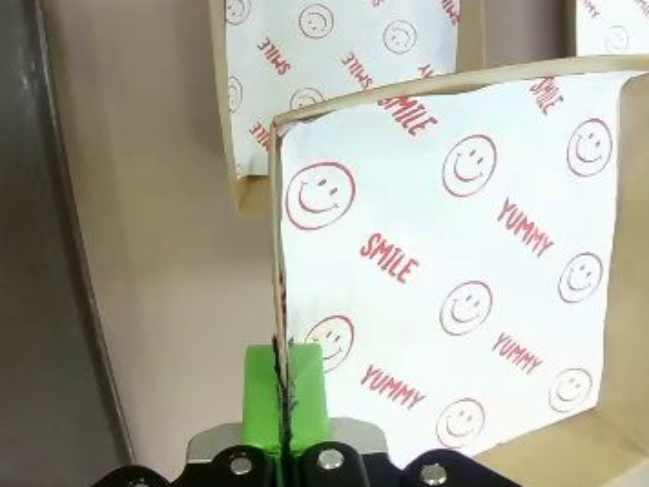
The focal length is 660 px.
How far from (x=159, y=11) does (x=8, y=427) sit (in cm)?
28.0

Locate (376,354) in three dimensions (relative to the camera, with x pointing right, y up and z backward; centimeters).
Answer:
(1.3, -2.8, -16.6)

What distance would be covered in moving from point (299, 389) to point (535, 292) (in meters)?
0.084

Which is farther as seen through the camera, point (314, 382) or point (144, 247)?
point (144, 247)

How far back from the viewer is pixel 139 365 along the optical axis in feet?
1.265

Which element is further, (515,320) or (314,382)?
(515,320)

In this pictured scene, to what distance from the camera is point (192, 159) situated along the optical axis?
13.49 inches

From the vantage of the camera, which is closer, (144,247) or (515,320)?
(515,320)

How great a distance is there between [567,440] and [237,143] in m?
0.219

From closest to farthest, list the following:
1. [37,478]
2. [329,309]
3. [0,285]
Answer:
[329,309]
[0,285]
[37,478]

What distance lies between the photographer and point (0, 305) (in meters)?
0.354

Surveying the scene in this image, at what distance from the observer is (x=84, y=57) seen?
315 mm

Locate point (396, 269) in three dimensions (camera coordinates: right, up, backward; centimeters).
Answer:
(1.7, -0.6, -15.9)

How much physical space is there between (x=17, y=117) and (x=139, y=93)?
0.223ft

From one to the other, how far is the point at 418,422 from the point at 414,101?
0.292 ft

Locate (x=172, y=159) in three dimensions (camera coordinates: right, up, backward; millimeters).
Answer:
(-81, 44, -341)

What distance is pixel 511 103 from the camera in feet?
0.526

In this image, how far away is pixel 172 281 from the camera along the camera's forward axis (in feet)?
1.207

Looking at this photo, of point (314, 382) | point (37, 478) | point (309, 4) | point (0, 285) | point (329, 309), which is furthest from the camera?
point (37, 478)

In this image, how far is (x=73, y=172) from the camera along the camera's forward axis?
0.337 m

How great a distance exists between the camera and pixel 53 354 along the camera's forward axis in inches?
14.60

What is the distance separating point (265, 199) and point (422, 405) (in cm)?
18.1

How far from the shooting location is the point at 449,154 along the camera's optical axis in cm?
15.6
